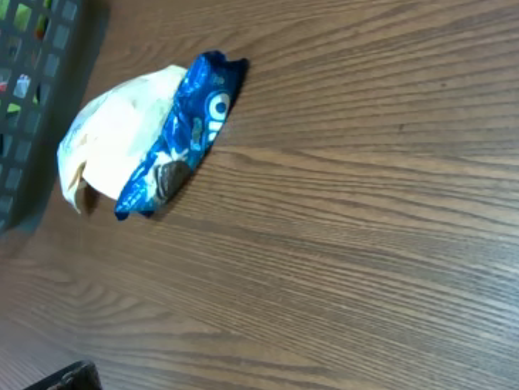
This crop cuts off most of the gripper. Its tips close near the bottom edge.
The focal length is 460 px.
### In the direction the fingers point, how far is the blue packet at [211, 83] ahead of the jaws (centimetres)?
35.6 cm

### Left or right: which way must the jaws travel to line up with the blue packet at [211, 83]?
left

